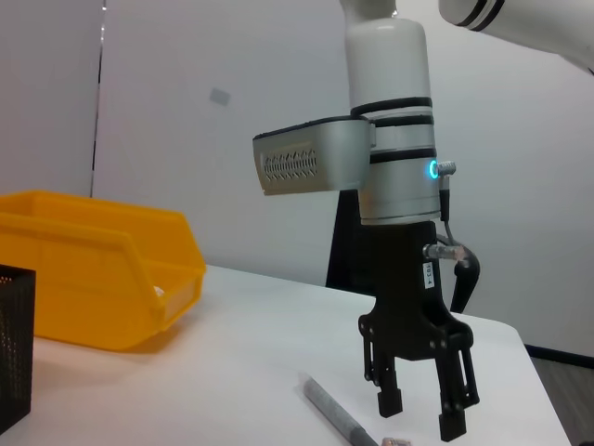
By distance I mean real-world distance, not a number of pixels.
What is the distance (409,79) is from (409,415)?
0.953ft

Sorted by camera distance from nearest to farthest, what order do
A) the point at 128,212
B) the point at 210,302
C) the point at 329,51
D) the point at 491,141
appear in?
the point at 128,212 < the point at 210,302 < the point at 329,51 < the point at 491,141

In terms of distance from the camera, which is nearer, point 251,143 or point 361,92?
point 361,92

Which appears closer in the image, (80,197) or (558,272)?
(80,197)

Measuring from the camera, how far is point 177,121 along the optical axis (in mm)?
884

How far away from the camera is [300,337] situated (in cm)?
63.9

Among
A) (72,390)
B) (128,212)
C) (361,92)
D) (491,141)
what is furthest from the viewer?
(491,141)

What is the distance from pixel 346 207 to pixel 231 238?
1.058 meters

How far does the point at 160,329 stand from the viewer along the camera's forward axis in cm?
52.9

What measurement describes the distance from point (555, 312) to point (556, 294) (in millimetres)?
92

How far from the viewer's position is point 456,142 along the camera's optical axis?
2.542 metres

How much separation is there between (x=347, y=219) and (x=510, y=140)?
103.2 centimetres

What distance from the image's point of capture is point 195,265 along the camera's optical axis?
0.637 metres

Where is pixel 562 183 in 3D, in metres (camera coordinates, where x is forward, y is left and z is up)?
(2.510, -1.197, 0.184)

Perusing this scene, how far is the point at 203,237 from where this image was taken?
0.909 m

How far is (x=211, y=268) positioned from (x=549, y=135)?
2087 mm

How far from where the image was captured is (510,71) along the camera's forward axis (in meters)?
2.456

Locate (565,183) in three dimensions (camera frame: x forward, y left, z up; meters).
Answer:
(2.509, -1.209, 0.184)

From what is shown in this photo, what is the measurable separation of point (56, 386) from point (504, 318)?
8.311ft

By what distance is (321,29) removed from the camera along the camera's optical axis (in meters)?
0.838

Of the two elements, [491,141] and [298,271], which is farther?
[491,141]

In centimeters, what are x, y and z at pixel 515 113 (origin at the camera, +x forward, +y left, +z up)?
(248.5, -98.0, 48.6)

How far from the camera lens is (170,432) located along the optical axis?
0.424 m
